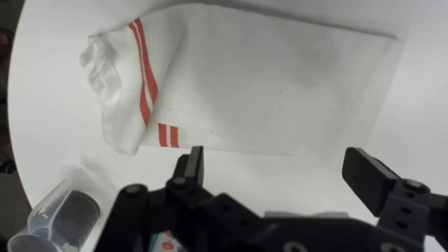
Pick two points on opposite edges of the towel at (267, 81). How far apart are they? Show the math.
Actual size ≈ 32.9 cm
Opposite edges: (87, 76), (388, 86)
Size in the image = √((388 − 87)² + (86 − 76)²) = 301 px
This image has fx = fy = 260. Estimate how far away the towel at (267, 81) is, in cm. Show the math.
Depth = focal length × actual size / size in the image = 260 × 32.9 / 301 = 28.4 cm
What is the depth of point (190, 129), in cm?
31.7
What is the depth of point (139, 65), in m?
0.274
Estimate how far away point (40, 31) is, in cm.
28.0
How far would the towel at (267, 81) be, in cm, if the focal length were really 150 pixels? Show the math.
Depth = focal length × actual size / size in the image = 150 × 32.9 / 301 = 16.4 cm
